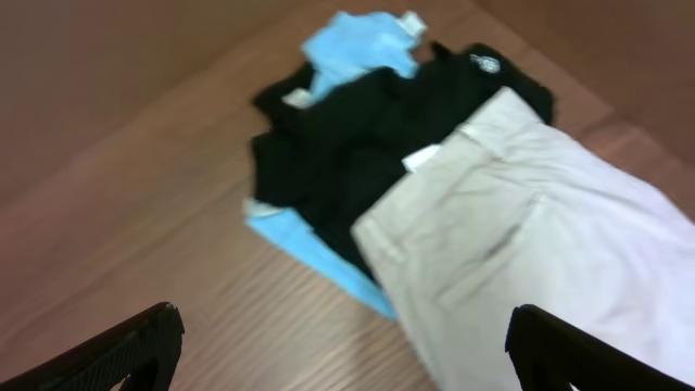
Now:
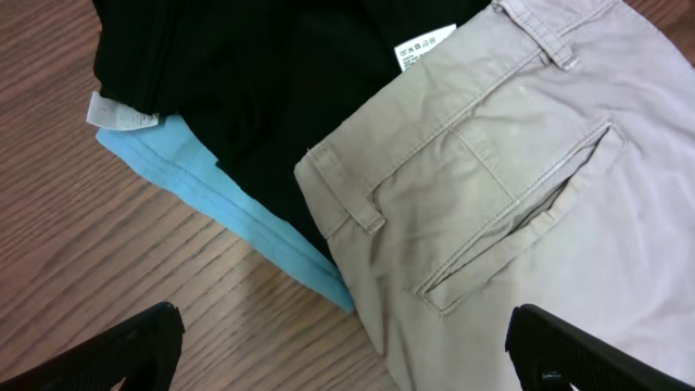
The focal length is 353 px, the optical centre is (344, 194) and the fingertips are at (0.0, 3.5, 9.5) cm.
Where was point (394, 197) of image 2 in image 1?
[411, 242]
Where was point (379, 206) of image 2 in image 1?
[402, 247]
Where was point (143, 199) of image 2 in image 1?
[271, 254]
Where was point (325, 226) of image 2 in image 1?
[370, 260]
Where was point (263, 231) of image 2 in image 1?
[337, 271]
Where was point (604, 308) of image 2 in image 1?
[565, 310]
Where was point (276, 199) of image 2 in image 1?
[345, 250]
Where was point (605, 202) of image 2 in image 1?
[547, 238]
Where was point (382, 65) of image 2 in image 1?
[395, 170]
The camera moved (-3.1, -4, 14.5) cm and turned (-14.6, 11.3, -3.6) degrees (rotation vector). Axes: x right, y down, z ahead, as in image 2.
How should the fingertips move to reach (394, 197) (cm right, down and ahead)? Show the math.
Same point in image 1: (411, 242)
Lens distortion: small
Corrected for the turn = (411, 242) rotated by (14.6, -11.3, 3.6) degrees = (340, 153)
Parallax in x = 340 - 394 = -54 px
Pixels from centre = 340 - 344 = -4 px
Depth = (focal length × move right - pixels from centre × move ahead) / parallax = (353 × (-3.1) - (-4) × 14.5) / (-54) = (-1094.3 - (-58)) / (-54) = -1036.3 / (-54) = 19.2 cm
Right of the camera = (x - centre x) × depth / focal length = (394 - 344) × 19.2 / 353 = 2.7 cm
Down from the camera = (y - centre y) × depth / focal length = (197 - 194) × 19.2 / 353 = 0.2 cm
Offset = (right, down, depth) - fingertips = (2.7, 0.2, 19.2) - (0.0, 3.5, 9.5) = (2.7, -3.3, 9.7) cm
Is that point where the fingertips would close? no
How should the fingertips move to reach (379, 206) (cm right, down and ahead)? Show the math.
Same point in image 1: (402, 247)
Lens distortion: small
Corrected for the turn = (402, 247) rotated by (14.6, -11.3, 3.6) degrees = (331, 157)
Parallax in y = 157 - 206 = -49 px
Pixels from centre = 157 - 194 = -37 px
Depth = (focal length × move down - pixels from centre × move ahead) / parallax = (353 × (-4) - (-37) × 14.5) / (-49) = (-1412 - (-536.5)) / (-49) = -875.5 / (-49) = 17.9 cm
Right of the camera = (x - centre x) × depth / focal length = (379 - 344) × 17.9 / 353 = 1.8 cm
Down from the camera = (y - centre y) × depth / focal length = (206 - 194) × 17.9 / 353 = 0.6 cm
Offset = (right, down, depth) - fingertips = (1.8, 0.6, 17.9) - (0.0, 3.5, 9.5) = (1.8, -2.9, 8.4) cm
Is that point where the fingertips would close? no
